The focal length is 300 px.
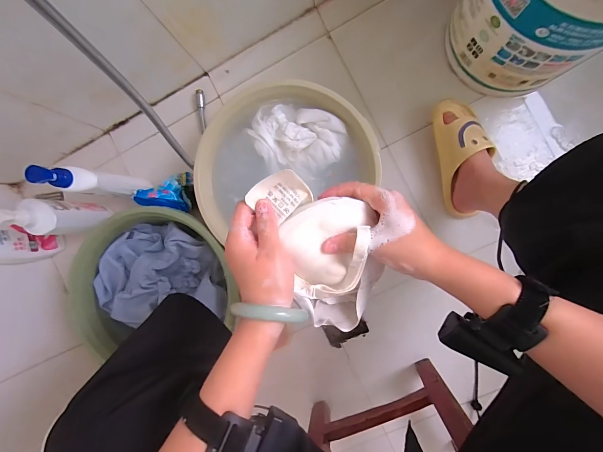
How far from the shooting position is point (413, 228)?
281mm

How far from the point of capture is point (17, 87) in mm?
619

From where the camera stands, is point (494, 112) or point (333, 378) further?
point (333, 378)

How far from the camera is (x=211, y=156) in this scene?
1.999ft

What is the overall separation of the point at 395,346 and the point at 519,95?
624 mm

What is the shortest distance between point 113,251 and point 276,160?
416mm

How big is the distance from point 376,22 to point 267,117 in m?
0.347

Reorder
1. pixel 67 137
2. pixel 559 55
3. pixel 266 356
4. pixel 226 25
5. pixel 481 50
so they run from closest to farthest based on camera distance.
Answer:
pixel 266 356, pixel 559 55, pixel 481 50, pixel 226 25, pixel 67 137

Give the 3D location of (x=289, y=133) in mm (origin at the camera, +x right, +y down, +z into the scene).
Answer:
(-25, -185, 596)

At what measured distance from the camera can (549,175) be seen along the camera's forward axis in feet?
1.402

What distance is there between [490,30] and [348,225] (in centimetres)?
47.2

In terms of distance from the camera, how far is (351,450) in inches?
28.24

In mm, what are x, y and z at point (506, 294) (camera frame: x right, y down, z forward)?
(172, 57, 250)

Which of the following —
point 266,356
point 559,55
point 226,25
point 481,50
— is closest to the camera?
point 266,356

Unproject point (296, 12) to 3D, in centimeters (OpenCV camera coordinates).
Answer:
(-1.1, -49.0, 68.6)

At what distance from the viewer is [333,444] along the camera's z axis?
732mm

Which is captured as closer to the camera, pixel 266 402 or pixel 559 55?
pixel 559 55

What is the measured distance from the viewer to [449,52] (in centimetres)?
65.8

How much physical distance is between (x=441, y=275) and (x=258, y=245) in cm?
16.9

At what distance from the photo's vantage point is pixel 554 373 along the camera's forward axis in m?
0.247

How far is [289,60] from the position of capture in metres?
0.686

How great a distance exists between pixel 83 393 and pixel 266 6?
2.522ft
